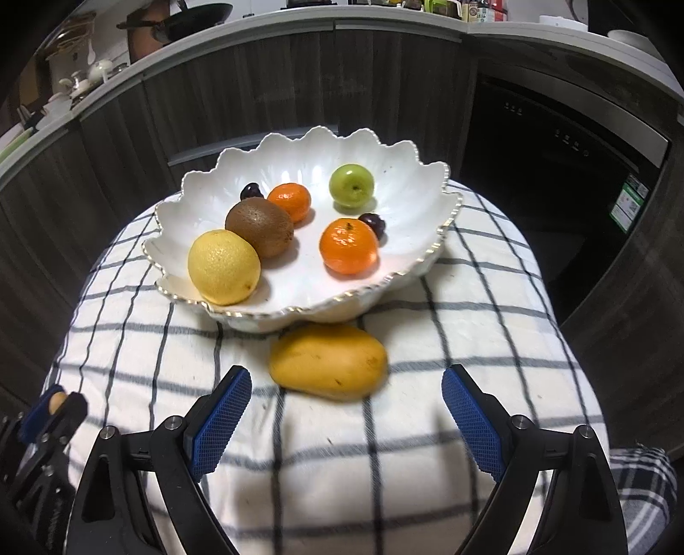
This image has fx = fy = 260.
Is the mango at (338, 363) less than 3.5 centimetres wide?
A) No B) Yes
A
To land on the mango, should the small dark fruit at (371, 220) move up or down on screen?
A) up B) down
B
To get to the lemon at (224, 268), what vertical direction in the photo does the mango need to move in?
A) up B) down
A
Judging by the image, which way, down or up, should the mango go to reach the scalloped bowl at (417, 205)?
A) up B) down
A
